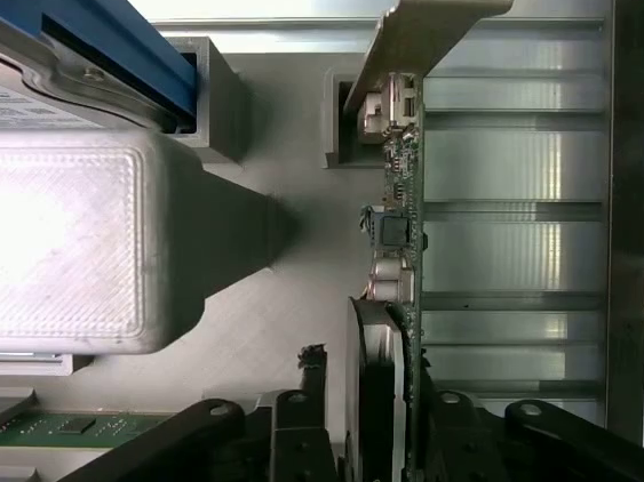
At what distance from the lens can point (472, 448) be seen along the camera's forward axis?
84 millimetres

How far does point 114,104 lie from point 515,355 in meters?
0.183

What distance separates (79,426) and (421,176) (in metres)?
0.171

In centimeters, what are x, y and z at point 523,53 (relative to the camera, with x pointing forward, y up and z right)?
(19.0, 8.2, 8.7)

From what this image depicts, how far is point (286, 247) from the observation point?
195 millimetres

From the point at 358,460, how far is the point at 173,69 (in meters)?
0.126

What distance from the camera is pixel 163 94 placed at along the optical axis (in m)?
0.133

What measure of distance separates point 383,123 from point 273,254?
85 millimetres

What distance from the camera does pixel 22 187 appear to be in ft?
0.179

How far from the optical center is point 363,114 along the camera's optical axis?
14.3 cm

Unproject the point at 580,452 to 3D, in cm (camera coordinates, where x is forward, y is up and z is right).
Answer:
(8.4, -4.1, 5.0)

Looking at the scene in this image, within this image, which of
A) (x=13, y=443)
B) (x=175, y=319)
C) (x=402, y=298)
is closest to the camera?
(x=175, y=319)

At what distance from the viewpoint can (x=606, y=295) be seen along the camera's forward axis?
0.180 m

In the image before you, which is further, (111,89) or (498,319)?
(498,319)

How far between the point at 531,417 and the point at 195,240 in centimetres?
8.2

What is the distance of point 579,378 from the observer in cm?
19.4

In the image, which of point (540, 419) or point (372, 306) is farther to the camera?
point (372, 306)

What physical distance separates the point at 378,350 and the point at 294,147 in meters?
0.103

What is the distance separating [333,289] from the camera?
194 mm

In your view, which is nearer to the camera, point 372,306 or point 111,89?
point 111,89

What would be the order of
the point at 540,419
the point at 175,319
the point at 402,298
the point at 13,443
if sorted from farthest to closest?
the point at 13,443 > the point at 402,298 > the point at 540,419 > the point at 175,319

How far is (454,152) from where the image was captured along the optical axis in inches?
7.66

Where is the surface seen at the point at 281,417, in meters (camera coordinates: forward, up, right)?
(0.098, -0.038, -0.009)
